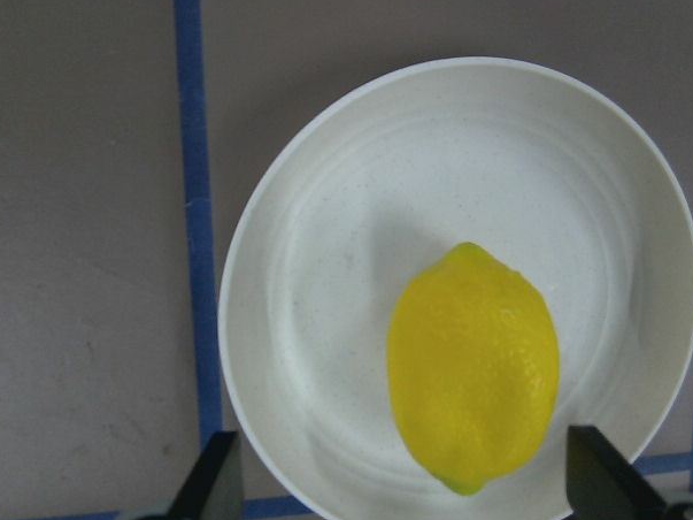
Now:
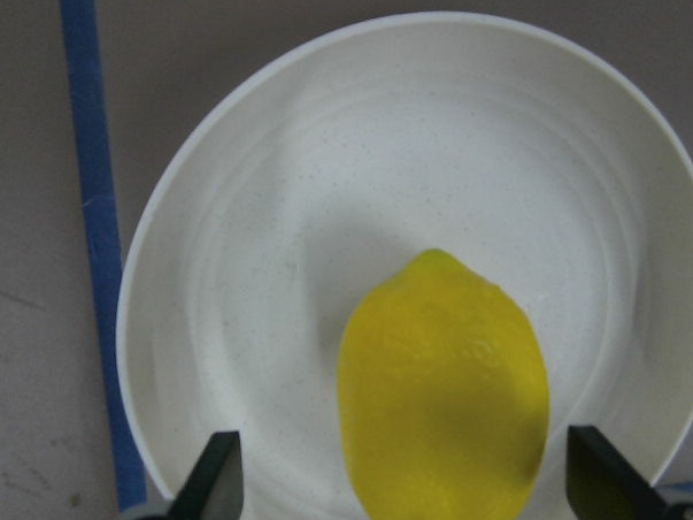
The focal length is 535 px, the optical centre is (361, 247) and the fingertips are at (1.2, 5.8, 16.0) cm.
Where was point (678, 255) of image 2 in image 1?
[666, 254]
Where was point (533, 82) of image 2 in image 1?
[546, 111]
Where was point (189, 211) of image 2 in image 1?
[273, 210]
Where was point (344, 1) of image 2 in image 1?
[397, 46]
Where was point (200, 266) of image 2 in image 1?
[278, 256]
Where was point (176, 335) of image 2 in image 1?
[257, 311]
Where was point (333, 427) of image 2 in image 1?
[379, 393]
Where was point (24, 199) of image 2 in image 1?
[140, 200]
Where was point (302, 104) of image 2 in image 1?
[363, 127]
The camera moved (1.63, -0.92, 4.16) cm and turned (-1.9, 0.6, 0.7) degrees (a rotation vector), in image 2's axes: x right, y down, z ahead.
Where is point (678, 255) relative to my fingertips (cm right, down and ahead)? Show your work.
Same point in image 1: (666, 254)
Lens distortion: small
Corrected for the turn = (666, 254) rotated by (1.9, -0.6, -0.7) degrees = (659, 233)
Disparity in y = 233 - 255 = -22 px
Pixels from centre = 233 - 247 = -14 px
Depth = (focal length × move down - pixels from centre × move ahead) / disparity = (535 × (-0.92) - (-14) × 4.16) / (-22) = (-492.2 - (-58.24)) / (-22) = -433.96 / (-22) = 19.7 cm
Right of the camera = (x - centre x) × depth / focal length = (678 - 361) × 19.7 / 535 = 11.7 cm
Down from the camera = (y - centre y) × depth / focal length = (255 - 247) × 19.7 / 535 = 0.3 cm
From the fingertips = (right, down, depth) - fingertips = (11.7, 0.3, 19.7) - (1.2, 5.8, 16.0) = (10.5, -5.5, 3.7) cm
Between the fingers? no
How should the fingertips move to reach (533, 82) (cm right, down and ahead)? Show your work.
Same point in image 1: (546, 111)
Lens distortion: small
Corrected for the turn = (546, 111) rotated by (1.9, -0.6, -0.7) degrees = (540, 90)
Disparity in y = 90 - 82 = 8 px, too small to triangulate
Depth ≈ 17.3 cm
Right of the camera = (x - centre x) × depth / focal length = (533 - 361) × 17.3 / 535 = 5.6 cm
Down from the camera = (y - centre y) × depth / focal length = (82 - 247) × 17.3 / 535 = -5.3 cm
From the fingertips = (right, down, depth) - fingertips = (5.6, -5.3, 17.3) - (1.2, 5.8, 16.0) = (4.4, -11.1, 1.3) cm
Between the fingers? no
